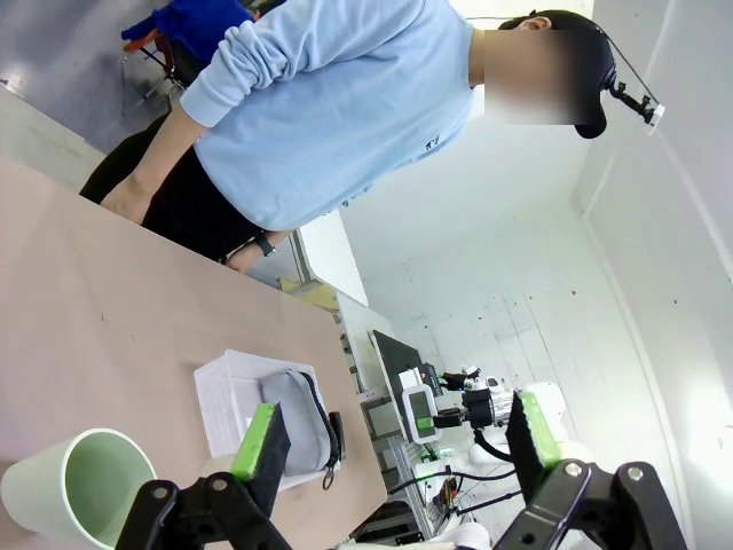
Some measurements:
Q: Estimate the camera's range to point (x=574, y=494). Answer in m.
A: 0.083 m
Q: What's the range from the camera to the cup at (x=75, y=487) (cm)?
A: 27.6 cm
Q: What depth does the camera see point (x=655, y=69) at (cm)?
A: 173.5 cm
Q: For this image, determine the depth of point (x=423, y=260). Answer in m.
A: 3.463 m
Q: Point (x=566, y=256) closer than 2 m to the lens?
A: no
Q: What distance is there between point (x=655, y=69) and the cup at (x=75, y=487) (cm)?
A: 278.8 cm
